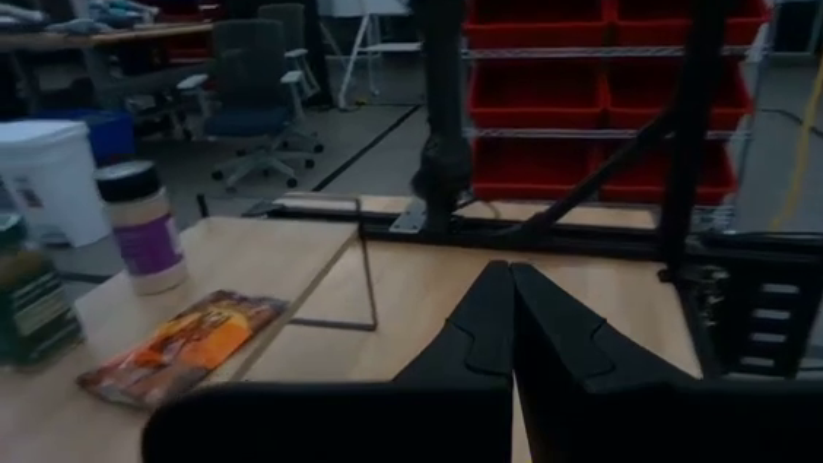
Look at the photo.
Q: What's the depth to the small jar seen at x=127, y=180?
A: about 377mm
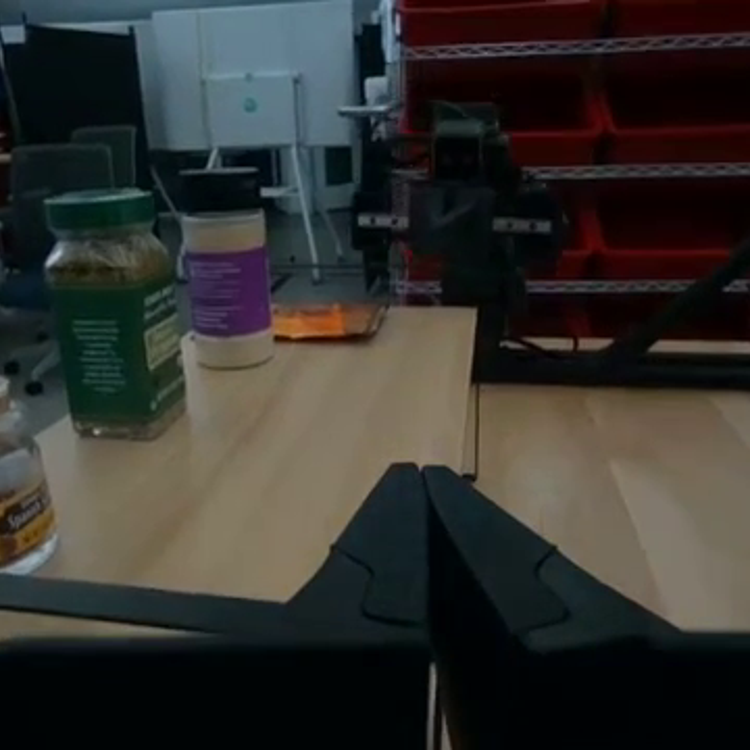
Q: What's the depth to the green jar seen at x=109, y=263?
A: about 294mm
